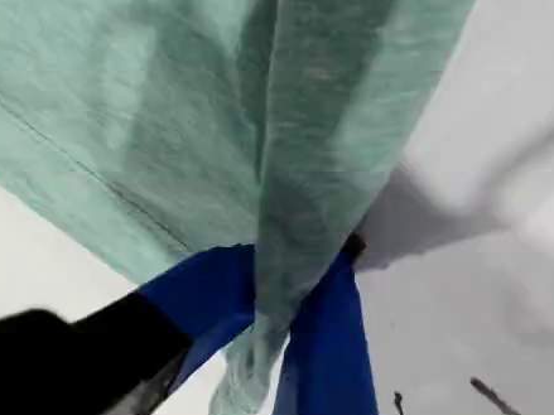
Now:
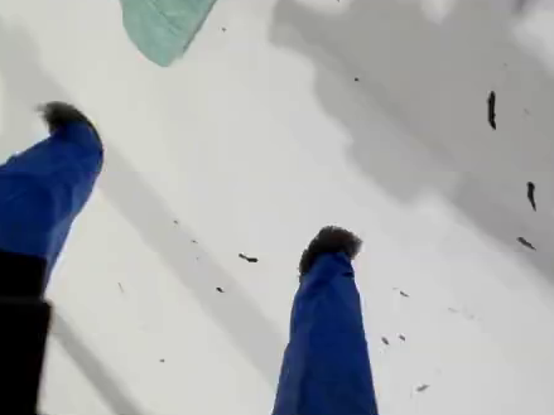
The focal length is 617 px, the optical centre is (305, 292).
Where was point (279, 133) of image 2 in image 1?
[75, 277]
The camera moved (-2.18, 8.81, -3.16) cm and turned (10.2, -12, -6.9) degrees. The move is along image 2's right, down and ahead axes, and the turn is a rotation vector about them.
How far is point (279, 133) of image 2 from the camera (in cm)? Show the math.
Same point in image 1: (75, 277)
Lens distortion: small
Corrected for the turn = (75, 277) rotated by (-10.2, 12, 6.9) degrees = (209, 367)
Parallax in y = 367 - 133 = 234 px
Pixels from centre = 367 - 292 = 75 px
Depth = (focal length × move down - pixels from centre × move ahead) / parallax = (617 × 8.81 - 75 × (-3.16)) / 234 = (5435.77 - (-237)) / 234 = 5672.77 / 234 = 24.2 cm
